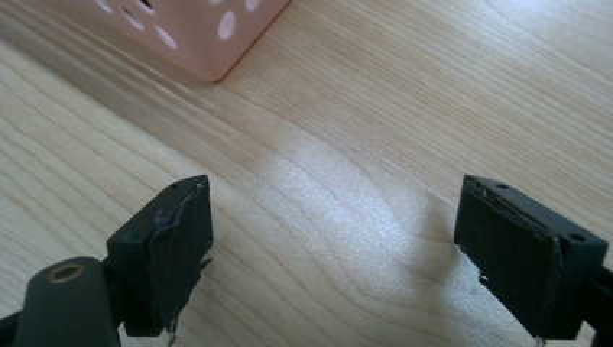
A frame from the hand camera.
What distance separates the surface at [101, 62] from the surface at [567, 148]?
19 cm
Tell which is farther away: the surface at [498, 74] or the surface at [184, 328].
the surface at [498, 74]
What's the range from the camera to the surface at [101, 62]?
13 cm
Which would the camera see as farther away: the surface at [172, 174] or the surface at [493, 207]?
the surface at [172, 174]
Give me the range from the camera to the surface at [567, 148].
12 cm
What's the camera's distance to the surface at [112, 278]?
6 cm
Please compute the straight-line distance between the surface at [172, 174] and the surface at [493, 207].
10 cm
